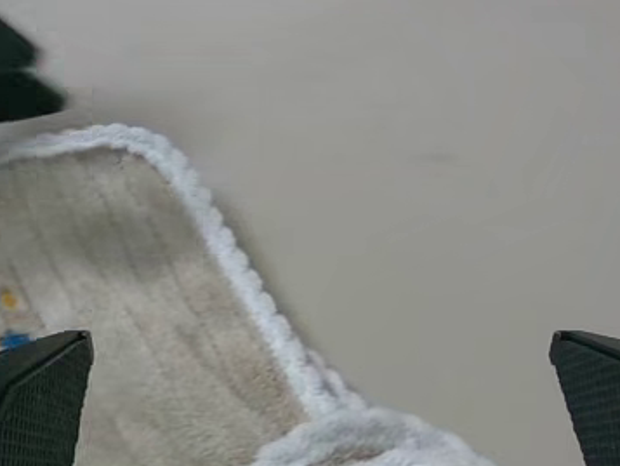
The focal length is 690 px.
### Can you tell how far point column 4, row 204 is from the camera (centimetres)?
23.6

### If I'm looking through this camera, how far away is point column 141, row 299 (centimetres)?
21.1

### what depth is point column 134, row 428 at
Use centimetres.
17.8

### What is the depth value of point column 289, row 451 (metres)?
0.170

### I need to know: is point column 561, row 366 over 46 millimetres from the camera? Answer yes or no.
Yes

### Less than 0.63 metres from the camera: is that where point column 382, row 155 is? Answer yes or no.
Yes

